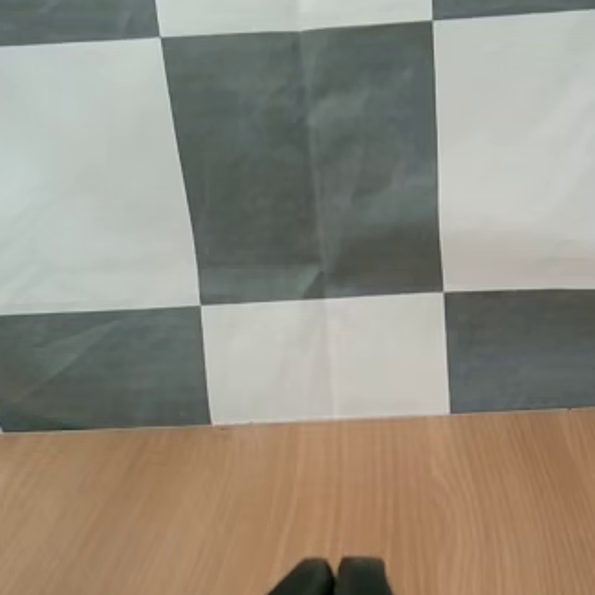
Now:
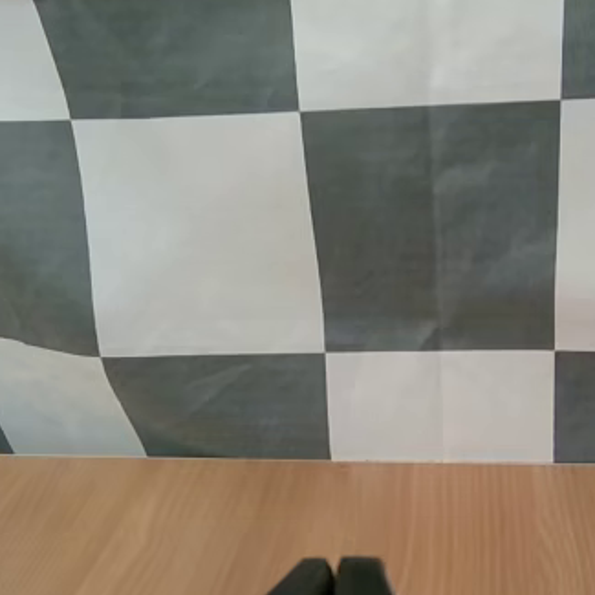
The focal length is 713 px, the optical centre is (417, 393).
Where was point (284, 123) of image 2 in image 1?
[144, 51]
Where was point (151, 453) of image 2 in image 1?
[7, 428]
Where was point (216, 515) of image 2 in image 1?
[77, 479]
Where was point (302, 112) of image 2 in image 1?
[164, 38]
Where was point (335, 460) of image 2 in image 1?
[216, 424]
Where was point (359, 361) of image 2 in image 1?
[238, 313]
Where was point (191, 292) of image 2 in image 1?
[48, 243]
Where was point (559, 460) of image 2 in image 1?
[455, 410]
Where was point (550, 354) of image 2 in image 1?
[439, 296]
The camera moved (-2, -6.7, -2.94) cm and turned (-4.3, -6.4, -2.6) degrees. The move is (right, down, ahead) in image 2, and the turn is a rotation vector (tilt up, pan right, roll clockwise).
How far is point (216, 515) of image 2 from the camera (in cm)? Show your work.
Match in image 1: (77, 479)
Lens distortion: small
With the camera's turn undone = (77, 479) rotated by (4.3, 6.4, 2.6) degrees = (170, 409)
Shift in y = 409 - 515 = -106 px
Pixels from centre = 409 - 393 = 16 px
Depth = (focal length · move down - pixels from centre · move ahead) / shift = (713 · (-6.7) - 16 · (-2.94)) / (-106) = (-4777.1 - (-47.04)) / (-106) = -4730.06 / (-106) = 44.6 cm
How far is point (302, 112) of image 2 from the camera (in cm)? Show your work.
Match in image 1: (164, 38)
Lens distortion: small
With the camera's turn undone = (164, 38) rotated by (4.3, 6.4, 2.6) degrees = (260, -28)
Shift in y = -28 - 112 = -140 px
Pixels from centre = -28 - 393 = -421 px
Depth = (focal length · move down - pixels from centre · move ahead) / shift = (713 · (-6.7) - (-421) · (-2.94)) / (-140) = (-4777.1 - 1237.74) / (-140) = -6014.84 / (-140) = 43.0 cm
